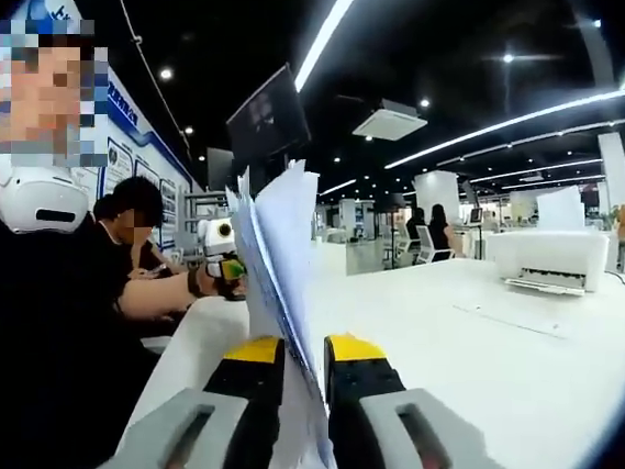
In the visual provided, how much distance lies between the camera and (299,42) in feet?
6.102

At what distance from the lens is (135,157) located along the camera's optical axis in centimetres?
208.5

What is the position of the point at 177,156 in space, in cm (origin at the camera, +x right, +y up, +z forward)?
(-266.7, 155.4, 384.3)

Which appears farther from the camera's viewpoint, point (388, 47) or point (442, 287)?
point (388, 47)

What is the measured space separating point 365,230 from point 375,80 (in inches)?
133.07

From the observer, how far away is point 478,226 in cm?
285.3

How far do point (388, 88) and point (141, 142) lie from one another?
338.9 cm

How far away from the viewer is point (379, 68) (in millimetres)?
2264

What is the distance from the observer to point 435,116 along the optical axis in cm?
322.7

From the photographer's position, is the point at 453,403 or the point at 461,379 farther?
the point at 461,379

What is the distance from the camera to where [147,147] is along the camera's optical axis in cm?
242.8

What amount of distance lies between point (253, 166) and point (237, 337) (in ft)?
2.982

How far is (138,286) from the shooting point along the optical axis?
42.5cm

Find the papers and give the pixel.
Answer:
[278, 252]

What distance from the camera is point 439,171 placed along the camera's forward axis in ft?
18.220

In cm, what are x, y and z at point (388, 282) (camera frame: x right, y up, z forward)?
(24.9, -15.8, 72.1)

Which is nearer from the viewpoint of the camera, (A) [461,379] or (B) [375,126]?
(A) [461,379]

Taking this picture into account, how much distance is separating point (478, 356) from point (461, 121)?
4444 millimetres
